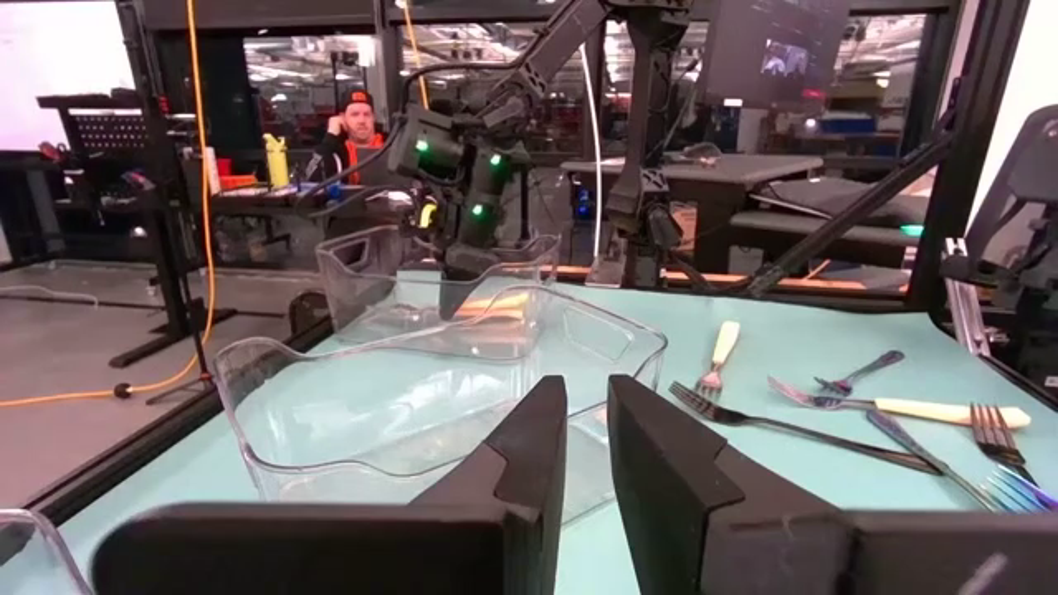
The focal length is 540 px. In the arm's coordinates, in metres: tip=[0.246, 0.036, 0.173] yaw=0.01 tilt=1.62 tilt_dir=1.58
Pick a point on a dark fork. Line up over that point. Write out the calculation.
Dark fork: pixel (736, 420)
Going straight down, the gripper lands: below the image
Error right in the image ≈ 0.165 m
Error up in the image ≈ 0.304 m
Image right, in the arm's axes = (cos(yaw), sin(yaw)) = (cos(0.01), sin(0.01)) = (1.000, 0.010)
Image up, in the arm's axes = (-sin(yaw), cos(yaw)) = (-0.010, 1.000)
Move = error right × image right + error up × image up = 0.165 × (1.000, 0.010) + 0.304 × (-0.010, 1.000) = (0.162, 0.306) m
Target = tip + move = (0.246, 0.036) + (0.162, 0.306) = (0.408, 0.342) m
Distance to move = √(0.162² + 0.306²) = 0.346 m
Lined up before the move (within 0.02 m)? 0.346 ≥ 0.02, so no
